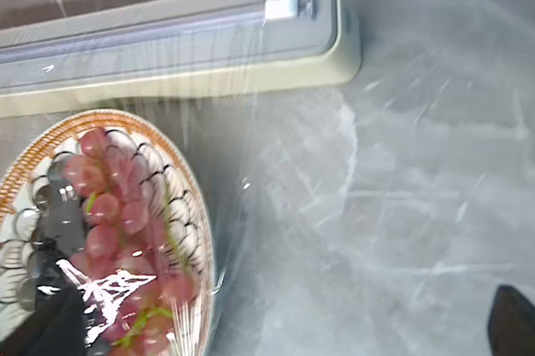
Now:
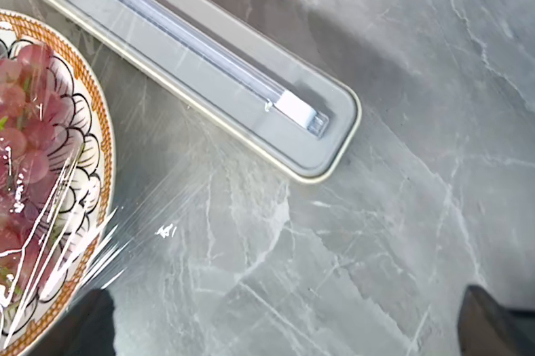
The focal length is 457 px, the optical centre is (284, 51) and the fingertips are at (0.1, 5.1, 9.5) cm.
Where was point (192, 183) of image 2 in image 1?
[265, 148]
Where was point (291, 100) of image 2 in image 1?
[272, 5]
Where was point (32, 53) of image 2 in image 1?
[90, 140]
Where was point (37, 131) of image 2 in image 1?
[123, 191]
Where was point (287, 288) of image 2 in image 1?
[388, 168]
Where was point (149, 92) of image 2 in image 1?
[191, 108]
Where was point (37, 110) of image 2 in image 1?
[116, 178]
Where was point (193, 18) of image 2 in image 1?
[172, 16]
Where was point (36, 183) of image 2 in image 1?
[144, 228]
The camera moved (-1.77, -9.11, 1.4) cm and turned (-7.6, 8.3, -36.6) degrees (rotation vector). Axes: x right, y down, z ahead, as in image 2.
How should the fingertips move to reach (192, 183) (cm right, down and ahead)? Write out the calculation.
Same point in image 1: (265, 148)
Lens distortion: small
With the camera's turn undone = (265, 148) rotated by (7.6, -8.3, 36.6) degrees = (167, 40)
Shift in y = 40 - 183 = -143 px
Pixels from centre = 40 - 51 = -11 px
Depth = (focal length * move down - pixels from centre * move ahead) / shift = (457 * (-9.11) - (-11) * 1.4) / (-143) = (-4163.27 - (-15.4)) / (-143) = -4147.87 / (-143) = 29.0 cm
Right of the camera ≈ -5.8 cm
Down from the camera ≈ 7.8 cm
Offset = (right, down, depth) - fingertips = (-5.8, 7.8, 29.0) - (0.1, 5.1, 9.5) = (-5.9, 2.7, 19.5) cm
Would the fingertips close on that exact spot? no
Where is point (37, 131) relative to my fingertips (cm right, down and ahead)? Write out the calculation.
Same point in image 1: (123, 191)
Lens distortion: small
With the camera's turn undone = (123, 191) rotated by (7.6, -8.3, 36.6) degrees = (14, -12)
Shift in y = -12 - 131 = -143 px
Pixels from centre = -12 - 51 = -63 px
Depth = (focal length * move down - pixels from centre * move ahead) / shift = (457 * (-9.11) - (-63) * 1.4) / (-143) = (-4163.27 - (-88.2)) / (-143) = -4075.07 / (-143) = 28.5 cm
Right of the camera ≈ -15.4 cm
Down from the camera ≈ 4.7 cm
Offset = (right, down, depth) - fingertips = (-15.4, 4.7, 28.5) - (0.1, 5.1, 9.5) = (-15.5, -0.4, 19.0) cm
Would the fingertips close on that exact spot? no
